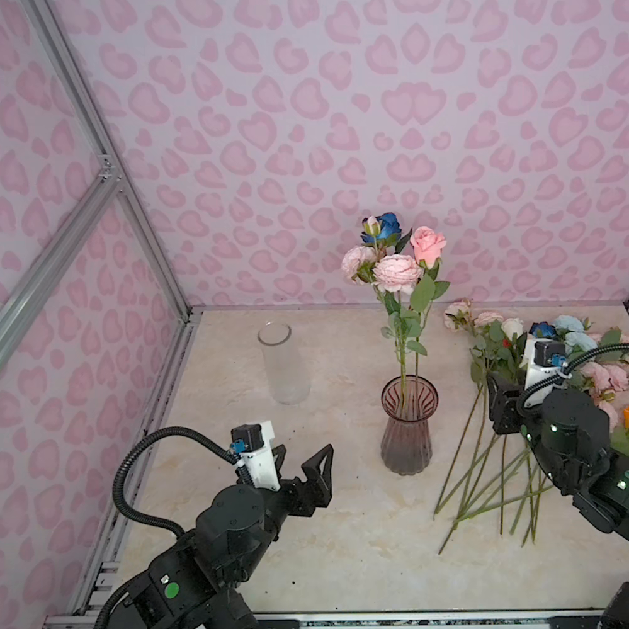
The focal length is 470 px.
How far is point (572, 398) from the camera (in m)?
0.546
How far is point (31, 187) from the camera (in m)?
0.759
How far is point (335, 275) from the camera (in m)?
1.194
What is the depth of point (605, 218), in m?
1.079
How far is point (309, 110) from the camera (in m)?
0.896
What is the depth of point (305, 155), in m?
0.963
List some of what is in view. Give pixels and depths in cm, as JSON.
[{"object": "pink peony stem in vase", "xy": [390, 273], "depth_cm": 72.0}, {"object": "pink ribbed glass vase", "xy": [409, 400], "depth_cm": 84.8}, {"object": "tall clear ribbed glass vase", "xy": [276, 334], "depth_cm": 91.8}, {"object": "aluminium frame corner post", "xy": [76, 79], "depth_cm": 81.5}, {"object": "pink rose bud spray", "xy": [459, 315], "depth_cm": 116.7}]
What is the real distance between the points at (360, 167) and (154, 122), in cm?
40.3
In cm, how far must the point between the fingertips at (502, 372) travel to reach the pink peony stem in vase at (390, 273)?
23.3
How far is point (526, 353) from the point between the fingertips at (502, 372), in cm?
10.1
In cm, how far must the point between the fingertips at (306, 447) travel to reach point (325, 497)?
10.2
